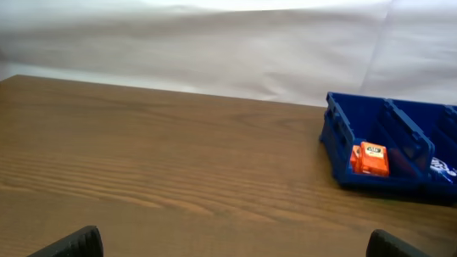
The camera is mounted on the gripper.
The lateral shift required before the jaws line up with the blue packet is 289 mm to the right.
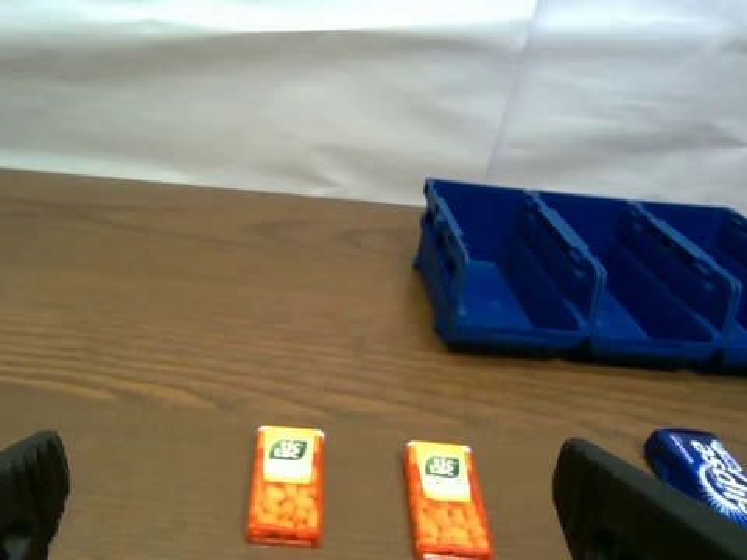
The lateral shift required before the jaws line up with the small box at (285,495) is 15 mm to the left.
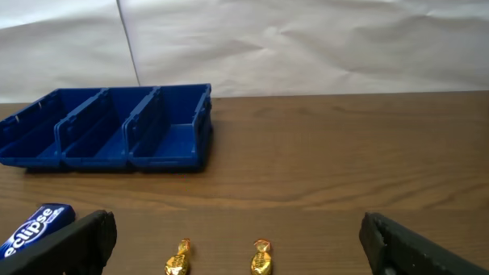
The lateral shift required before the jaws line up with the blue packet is 212 mm to the left.
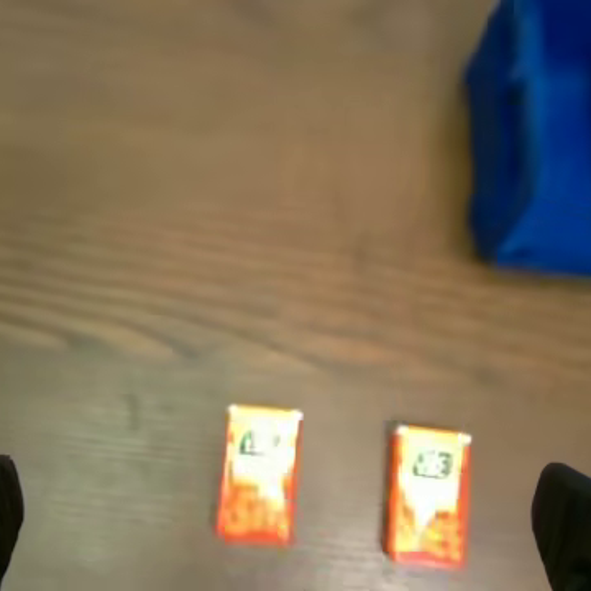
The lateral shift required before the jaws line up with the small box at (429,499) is 72 mm to the right.
